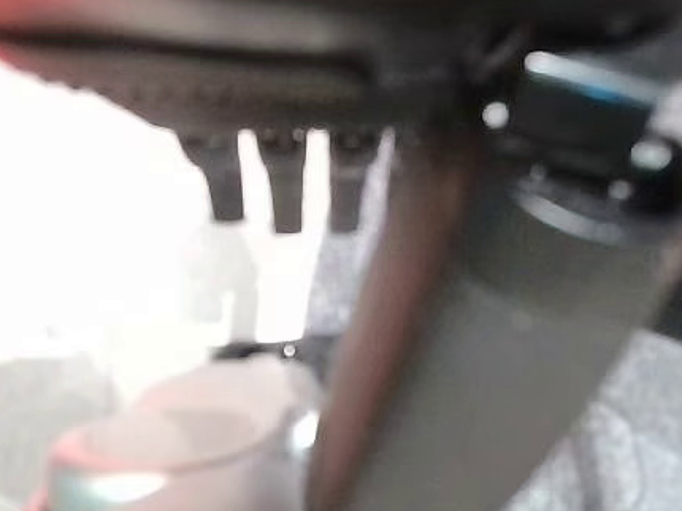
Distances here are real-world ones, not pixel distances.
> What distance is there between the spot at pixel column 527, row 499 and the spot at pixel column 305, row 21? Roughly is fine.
54 centimeters
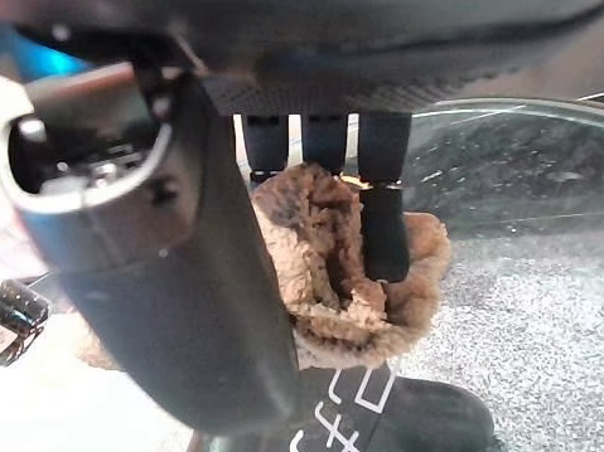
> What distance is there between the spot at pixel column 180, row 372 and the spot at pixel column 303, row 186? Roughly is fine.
6 centimeters
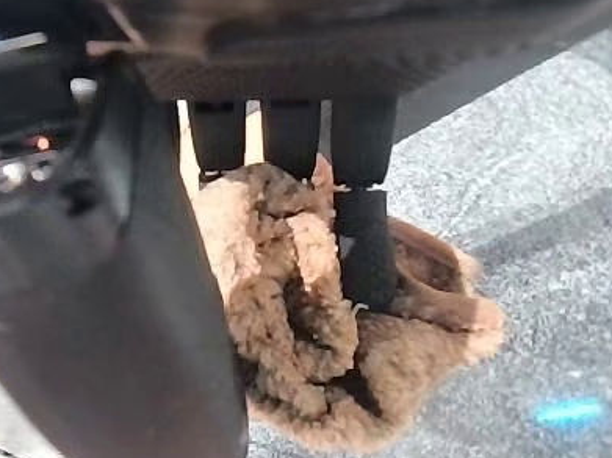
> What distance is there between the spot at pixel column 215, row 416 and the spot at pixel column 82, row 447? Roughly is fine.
2 centimeters
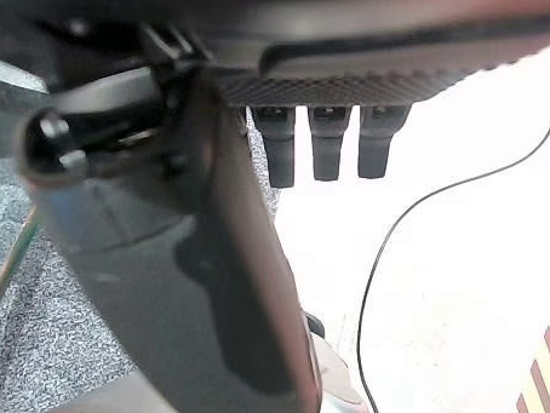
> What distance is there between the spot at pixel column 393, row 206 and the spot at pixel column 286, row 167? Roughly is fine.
55 centimeters
